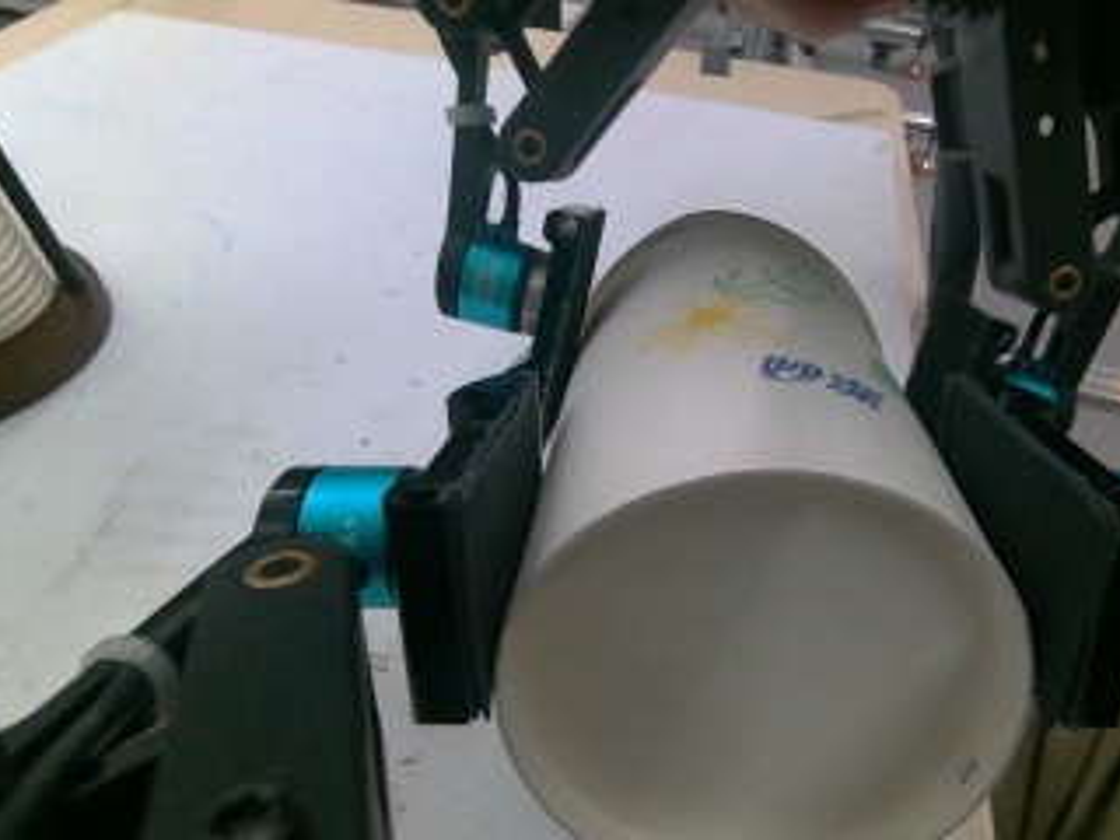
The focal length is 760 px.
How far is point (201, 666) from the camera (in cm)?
5.6
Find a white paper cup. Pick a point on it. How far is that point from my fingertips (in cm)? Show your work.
Where the fingertips would meet: pixel (737, 470), depth: about 11.4 cm
White paper cup: pixel (768, 666), depth: about 7.6 cm
Ahead = object depth - fingertip depth = 7.6 - 11.4 = -3.8 cm
Right of the fingertips: about 0.0 cm
Down from the fingertips: about 1.7 cm
Total distance = sqrt(ahead^2 + right^2 + down^2) = sqrt((-3.8)^2 + 0.0^2 + 1.7^2) = 4.2 cm
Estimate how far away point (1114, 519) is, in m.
0.069
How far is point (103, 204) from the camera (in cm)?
34.4
